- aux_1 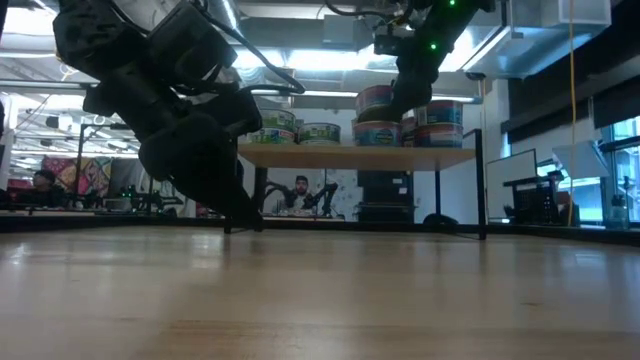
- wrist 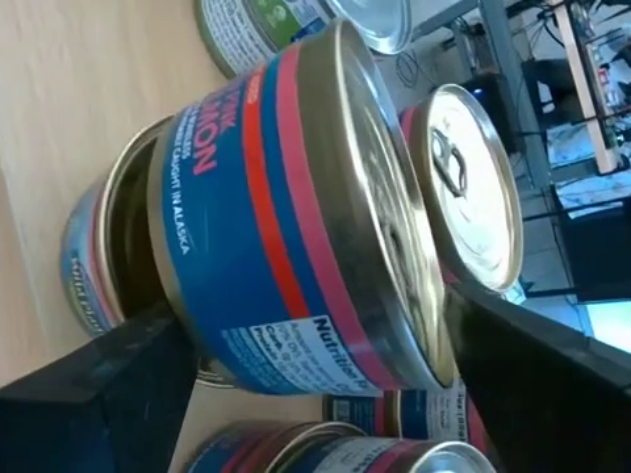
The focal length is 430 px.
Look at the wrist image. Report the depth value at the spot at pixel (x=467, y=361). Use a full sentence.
The camera sees the spot at pixel (x=467, y=361) at a depth of 9.7 centimeters.
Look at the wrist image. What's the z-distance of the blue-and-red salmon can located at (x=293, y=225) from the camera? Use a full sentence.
The z-distance from the camera to the blue-and-red salmon can located at (x=293, y=225) is 7.4 centimeters.
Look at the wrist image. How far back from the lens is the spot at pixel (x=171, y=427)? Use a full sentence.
From the lens, the spot at pixel (x=171, y=427) is about 8.2 centimeters away.
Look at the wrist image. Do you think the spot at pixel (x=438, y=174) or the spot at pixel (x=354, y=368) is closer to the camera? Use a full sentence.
In the depth comparison of the spot at pixel (x=438, y=174) and the spot at pixel (x=354, y=368), the closer one is the spot at pixel (x=354, y=368).
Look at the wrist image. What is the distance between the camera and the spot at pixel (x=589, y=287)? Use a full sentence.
The camera sees the spot at pixel (x=589, y=287) at a depth of 270.9 centimeters.
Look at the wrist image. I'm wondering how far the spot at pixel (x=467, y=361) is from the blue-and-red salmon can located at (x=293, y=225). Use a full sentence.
In the real scene, the blue-and-red salmon can located at (x=293, y=225) and the spot at pixel (x=467, y=361) are separated by 5.3 centimeters, point to point.
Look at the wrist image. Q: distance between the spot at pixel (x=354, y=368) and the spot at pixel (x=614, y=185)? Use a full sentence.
distance from the spot at pixel (x=354, y=368) to the spot at pixel (x=614, y=185) is roughly 301.4 centimeters
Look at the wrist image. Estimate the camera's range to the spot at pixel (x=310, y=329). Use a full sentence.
The spot at pixel (x=310, y=329) sits 8.1 centimeters from the camera.
